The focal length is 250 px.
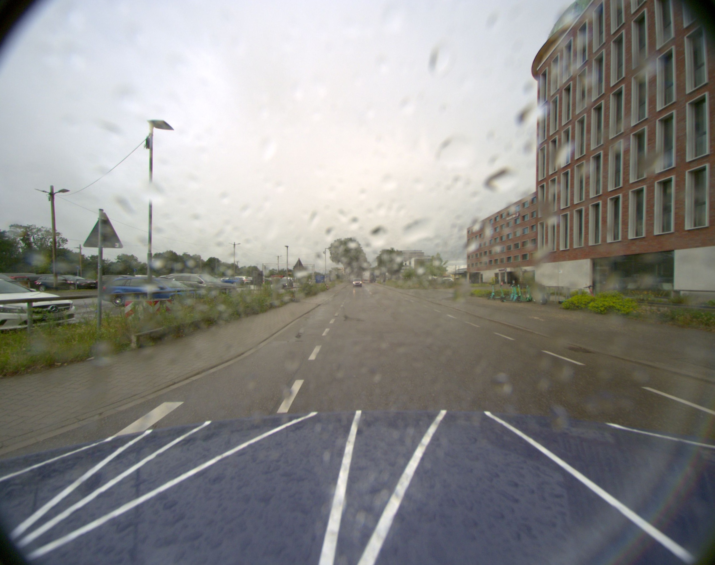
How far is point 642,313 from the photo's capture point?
1047 centimetres

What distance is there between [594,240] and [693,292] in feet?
21.8

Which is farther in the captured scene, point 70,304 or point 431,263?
point 431,263

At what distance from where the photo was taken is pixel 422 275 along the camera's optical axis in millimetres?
59891

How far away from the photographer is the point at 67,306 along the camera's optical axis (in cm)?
721

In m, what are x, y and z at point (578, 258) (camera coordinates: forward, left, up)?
(19.13, -16.72, 2.06)

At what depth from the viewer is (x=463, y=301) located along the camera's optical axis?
71.0 feet

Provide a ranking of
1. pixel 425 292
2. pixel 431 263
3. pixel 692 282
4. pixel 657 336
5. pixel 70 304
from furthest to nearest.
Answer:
pixel 431 263 → pixel 425 292 → pixel 692 282 → pixel 657 336 → pixel 70 304

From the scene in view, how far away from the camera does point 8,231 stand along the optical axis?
245 feet

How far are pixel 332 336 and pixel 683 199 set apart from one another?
19012 mm

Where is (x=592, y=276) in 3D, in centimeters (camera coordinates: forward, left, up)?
(1803, -1678, 61)

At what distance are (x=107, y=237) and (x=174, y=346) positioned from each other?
8.96 feet

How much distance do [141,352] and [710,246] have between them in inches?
875

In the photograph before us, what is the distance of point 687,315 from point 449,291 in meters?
29.5

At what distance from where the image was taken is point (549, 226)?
2218 cm

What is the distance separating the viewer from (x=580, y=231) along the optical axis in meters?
19.2

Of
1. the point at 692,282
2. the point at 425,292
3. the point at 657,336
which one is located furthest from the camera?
the point at 425,292

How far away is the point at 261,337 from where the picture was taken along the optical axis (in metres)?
7.34

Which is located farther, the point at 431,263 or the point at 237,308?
the point at 431,263

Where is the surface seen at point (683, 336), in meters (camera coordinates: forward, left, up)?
(7.81, -10.11, -1.61)

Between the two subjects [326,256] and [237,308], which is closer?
[237,308]

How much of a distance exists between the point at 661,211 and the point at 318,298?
2299 cm

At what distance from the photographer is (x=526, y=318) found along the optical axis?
38.4 feet
